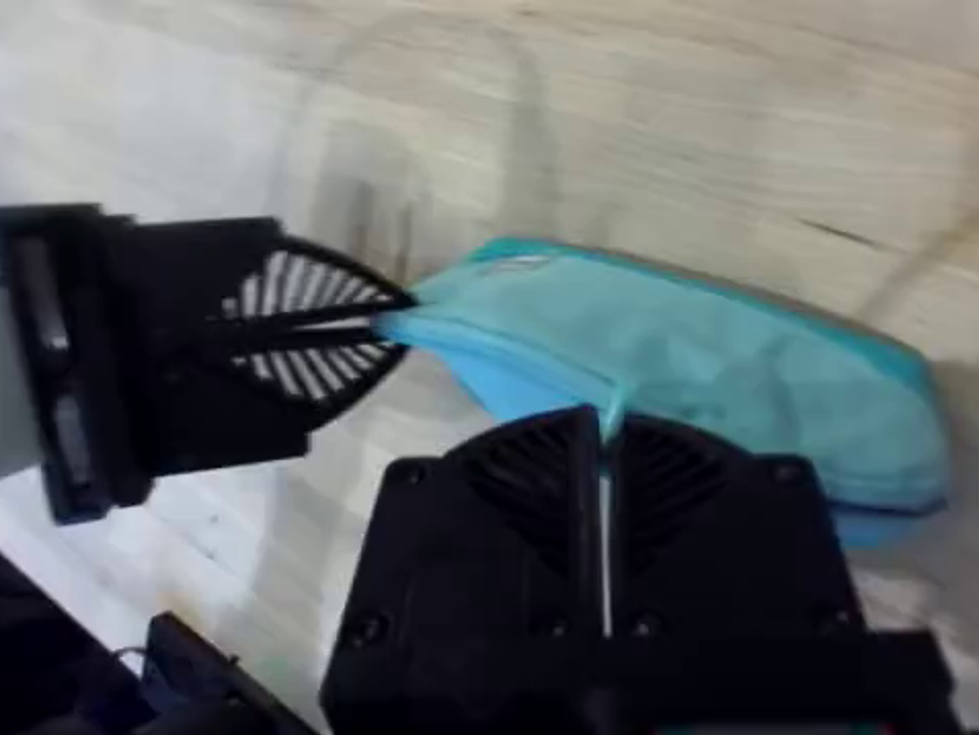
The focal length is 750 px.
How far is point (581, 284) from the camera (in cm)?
28.7
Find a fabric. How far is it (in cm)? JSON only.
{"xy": [563, 327], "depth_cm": 25.5}
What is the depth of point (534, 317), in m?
0.26
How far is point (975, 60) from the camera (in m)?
0.26
